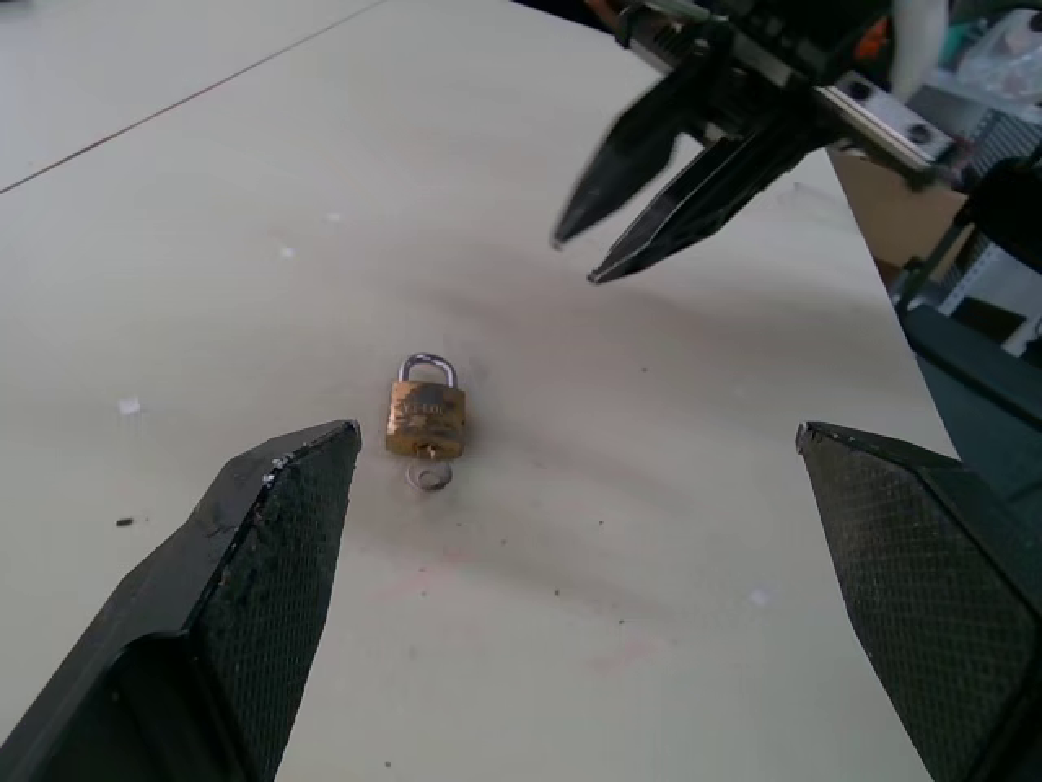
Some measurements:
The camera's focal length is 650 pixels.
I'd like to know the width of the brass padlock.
Approx. 2.3 cm.
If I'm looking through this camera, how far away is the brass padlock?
Approx. 19.7 cm.
